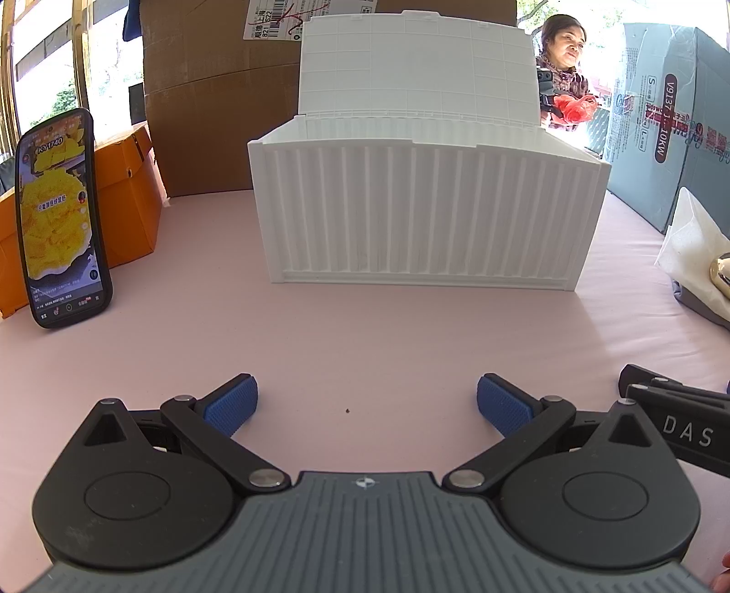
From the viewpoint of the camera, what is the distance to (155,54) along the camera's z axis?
10.50 inches

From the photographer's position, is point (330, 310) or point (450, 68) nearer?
point (330, 310)

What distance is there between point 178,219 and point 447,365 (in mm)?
326

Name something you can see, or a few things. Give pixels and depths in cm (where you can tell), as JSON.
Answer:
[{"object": "white crate", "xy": [424, 210], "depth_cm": 19.4}, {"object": "phone", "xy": [61, 218]}]

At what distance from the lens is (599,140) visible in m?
0.636

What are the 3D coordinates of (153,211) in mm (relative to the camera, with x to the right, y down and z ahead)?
(-232, -93, 311)

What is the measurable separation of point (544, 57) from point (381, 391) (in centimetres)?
140.1

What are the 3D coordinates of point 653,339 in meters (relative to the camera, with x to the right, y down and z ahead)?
(0.200, 0.029, 0.174)

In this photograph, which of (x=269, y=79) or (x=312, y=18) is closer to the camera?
(x=312, y=18)

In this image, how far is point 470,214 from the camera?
19.3 cm

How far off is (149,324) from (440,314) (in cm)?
19.2

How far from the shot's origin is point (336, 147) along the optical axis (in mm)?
172

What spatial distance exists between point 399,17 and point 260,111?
18.0 centimetres

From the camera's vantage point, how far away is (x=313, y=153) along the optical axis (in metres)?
0.175

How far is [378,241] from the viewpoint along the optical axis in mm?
209

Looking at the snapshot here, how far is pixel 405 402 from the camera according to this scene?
0.154 metres

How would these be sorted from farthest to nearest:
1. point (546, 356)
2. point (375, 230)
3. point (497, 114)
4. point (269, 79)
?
point (269, 79) > point (497, 114) > point (375, 230) > point (546, 356)

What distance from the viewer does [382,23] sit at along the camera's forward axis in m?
0.232
